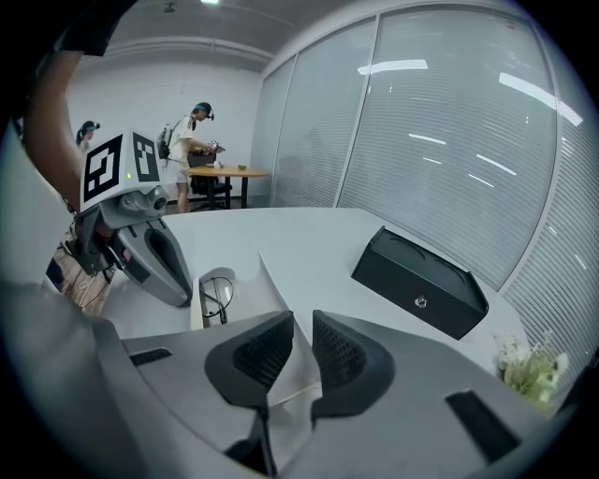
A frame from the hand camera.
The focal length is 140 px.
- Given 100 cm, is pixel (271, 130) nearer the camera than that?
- no
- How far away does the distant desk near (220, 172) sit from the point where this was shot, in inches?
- approximately 50.4 in
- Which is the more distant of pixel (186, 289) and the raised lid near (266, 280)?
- the raised lid near (266, 280)
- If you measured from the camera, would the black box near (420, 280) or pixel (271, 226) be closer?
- the black box near (420, 280)
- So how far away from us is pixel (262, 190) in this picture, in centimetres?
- approximately 219.7 cm
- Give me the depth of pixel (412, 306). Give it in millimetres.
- approximately 190 mm
